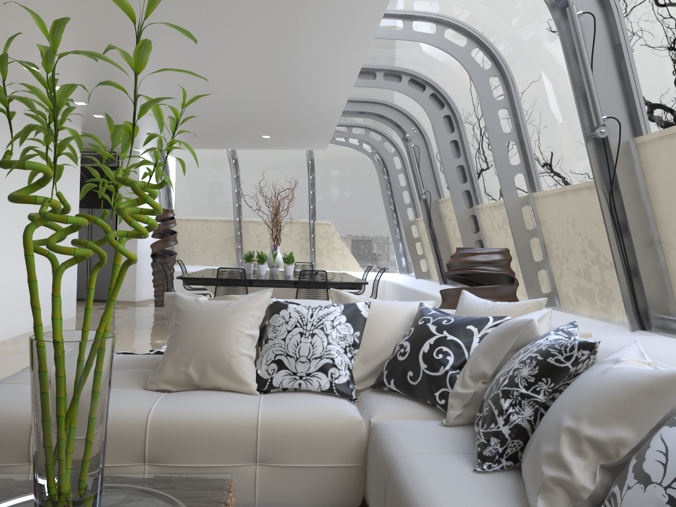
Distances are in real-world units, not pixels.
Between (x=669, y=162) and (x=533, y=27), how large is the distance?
1.68 meters

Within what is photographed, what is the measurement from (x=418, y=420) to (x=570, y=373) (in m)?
0.90

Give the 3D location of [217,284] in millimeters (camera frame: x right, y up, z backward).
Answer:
(-1478, -377, -7184)

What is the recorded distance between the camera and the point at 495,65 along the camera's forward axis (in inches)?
204

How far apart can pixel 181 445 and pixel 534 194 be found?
12.5 feet

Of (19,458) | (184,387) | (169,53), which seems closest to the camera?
(19,458)

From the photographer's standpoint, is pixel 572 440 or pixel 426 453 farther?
pixel 426 453

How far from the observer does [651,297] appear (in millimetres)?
3635

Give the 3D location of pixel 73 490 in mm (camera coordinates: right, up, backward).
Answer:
(-644, -578, -1427)

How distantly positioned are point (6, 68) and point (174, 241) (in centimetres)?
967

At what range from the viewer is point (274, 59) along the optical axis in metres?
5.38

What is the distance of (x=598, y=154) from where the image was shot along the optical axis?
368 cm

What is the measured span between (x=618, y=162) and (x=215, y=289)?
492 cm

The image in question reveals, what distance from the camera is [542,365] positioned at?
1.89 metres

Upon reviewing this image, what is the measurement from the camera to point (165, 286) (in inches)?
424

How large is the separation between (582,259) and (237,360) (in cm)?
305

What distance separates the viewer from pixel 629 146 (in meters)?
3.61

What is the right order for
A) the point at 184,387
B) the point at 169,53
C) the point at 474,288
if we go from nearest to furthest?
the point at 184,387, the point at 474,288, the point at 169,53

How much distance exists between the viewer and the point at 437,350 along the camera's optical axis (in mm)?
2691

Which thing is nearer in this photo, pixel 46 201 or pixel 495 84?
pixel 46 201

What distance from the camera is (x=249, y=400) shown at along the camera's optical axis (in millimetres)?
2663

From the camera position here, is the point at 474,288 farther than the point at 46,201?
Yes

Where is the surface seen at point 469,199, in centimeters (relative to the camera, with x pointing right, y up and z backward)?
(154, 63, -684)
